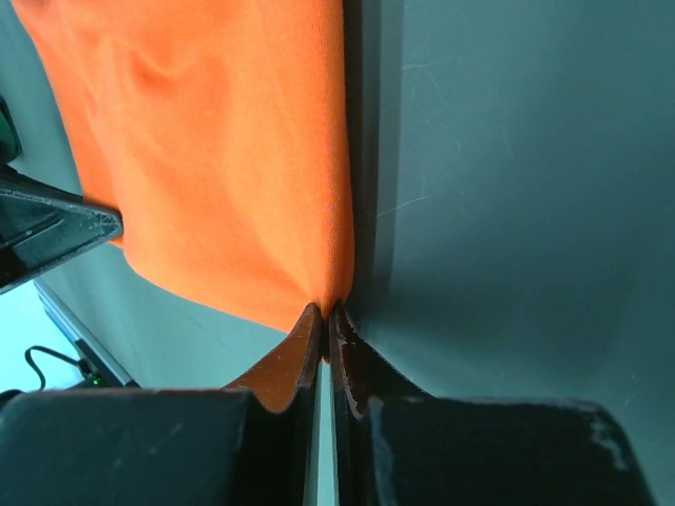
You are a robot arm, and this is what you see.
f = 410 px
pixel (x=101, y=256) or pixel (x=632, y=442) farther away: pixel (x=101, y=256)
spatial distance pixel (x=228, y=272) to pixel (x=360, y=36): 104mm
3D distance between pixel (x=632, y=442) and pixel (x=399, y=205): 79mm
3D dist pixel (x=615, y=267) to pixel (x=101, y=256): 363mm
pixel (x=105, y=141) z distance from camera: 203mm
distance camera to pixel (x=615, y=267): 83mm
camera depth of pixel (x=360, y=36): 101mm
